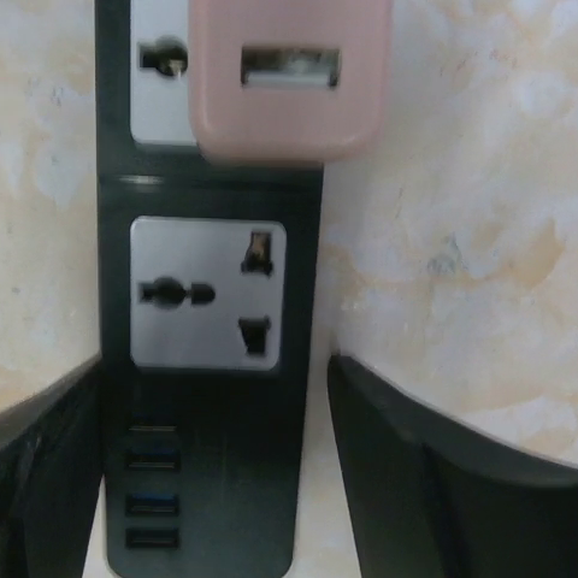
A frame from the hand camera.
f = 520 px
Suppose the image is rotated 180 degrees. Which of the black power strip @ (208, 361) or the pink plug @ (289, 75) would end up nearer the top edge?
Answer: the black power strip
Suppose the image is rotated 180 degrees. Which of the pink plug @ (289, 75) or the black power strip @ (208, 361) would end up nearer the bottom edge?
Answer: the pink plug
